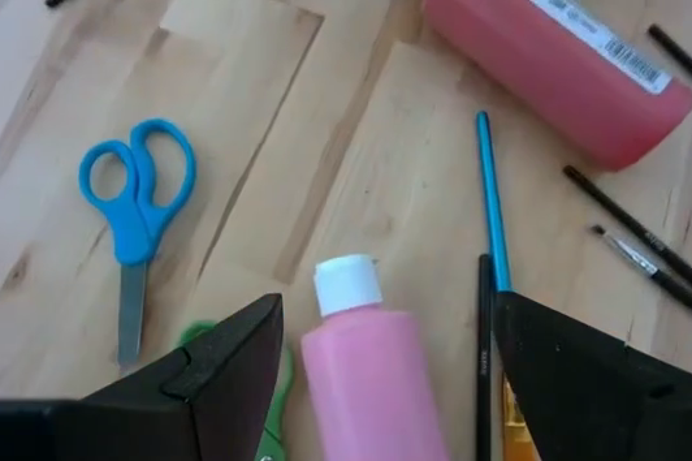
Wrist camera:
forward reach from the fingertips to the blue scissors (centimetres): 10.0
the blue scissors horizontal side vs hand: left
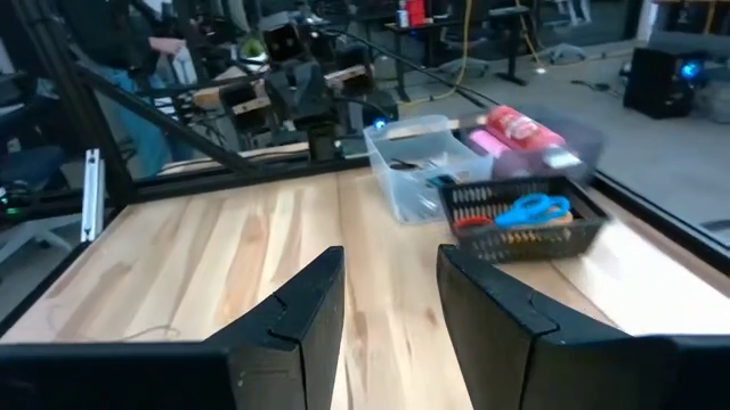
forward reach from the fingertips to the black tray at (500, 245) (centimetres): 24.5
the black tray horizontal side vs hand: right
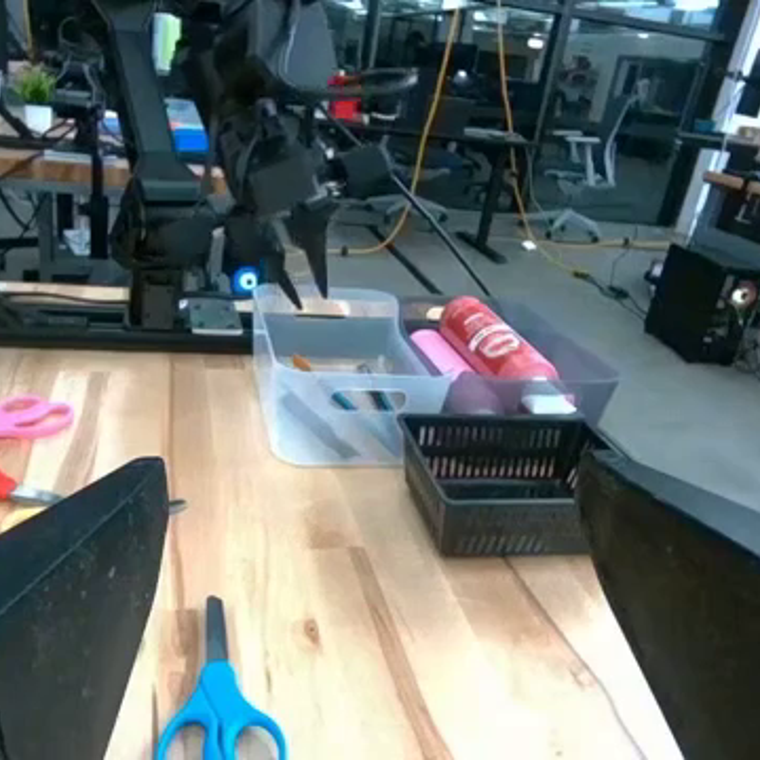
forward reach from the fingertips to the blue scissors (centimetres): 14.5
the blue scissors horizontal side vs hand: left
